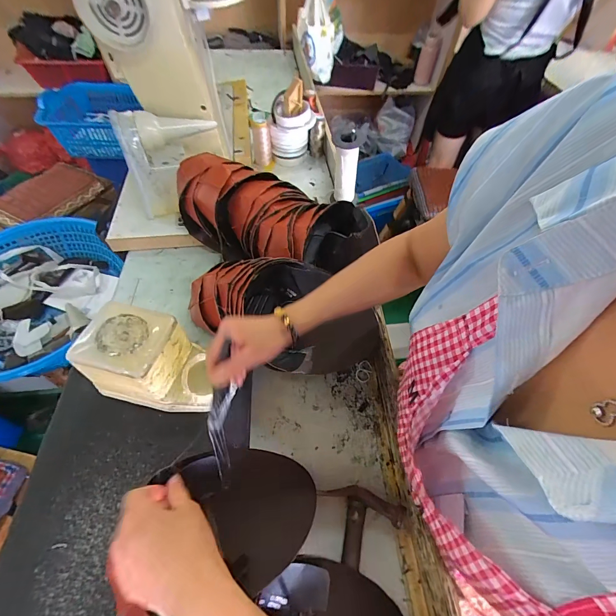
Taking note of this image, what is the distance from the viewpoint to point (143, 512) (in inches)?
10.71

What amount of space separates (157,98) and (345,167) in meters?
0.414

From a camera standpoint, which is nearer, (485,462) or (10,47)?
(485,462)

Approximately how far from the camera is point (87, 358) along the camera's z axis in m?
0.417

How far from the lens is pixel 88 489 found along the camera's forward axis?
0.432 meters

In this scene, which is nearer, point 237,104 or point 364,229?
point 364,229

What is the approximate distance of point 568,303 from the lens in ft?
0.540

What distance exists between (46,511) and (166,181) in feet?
1.969

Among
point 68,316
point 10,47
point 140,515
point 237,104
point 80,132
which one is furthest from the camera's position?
point 10,47

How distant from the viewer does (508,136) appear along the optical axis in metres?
0.252

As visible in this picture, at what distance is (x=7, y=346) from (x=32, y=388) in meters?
0.433

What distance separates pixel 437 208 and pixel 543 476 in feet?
4.189

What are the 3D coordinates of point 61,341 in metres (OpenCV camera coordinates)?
(-0.666, 0.090, 0.855)

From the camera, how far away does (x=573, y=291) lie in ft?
0.535

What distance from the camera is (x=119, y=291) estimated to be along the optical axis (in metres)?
0.650

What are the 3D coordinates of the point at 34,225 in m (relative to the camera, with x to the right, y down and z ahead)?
(-0.840, -0.252, 0.972)

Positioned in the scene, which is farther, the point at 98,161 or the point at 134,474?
the point at 98,161

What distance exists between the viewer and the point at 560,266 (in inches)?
6.51

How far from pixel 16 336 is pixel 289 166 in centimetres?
89.4

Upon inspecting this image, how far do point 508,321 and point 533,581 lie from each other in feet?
0.450

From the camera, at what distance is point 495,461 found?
0.198 meters

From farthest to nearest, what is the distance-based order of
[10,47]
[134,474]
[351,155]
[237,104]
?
[10,47], [237,104], [351,155], [134,474]

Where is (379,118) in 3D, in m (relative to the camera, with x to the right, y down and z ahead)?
(0.421, -1.108, 1.851)
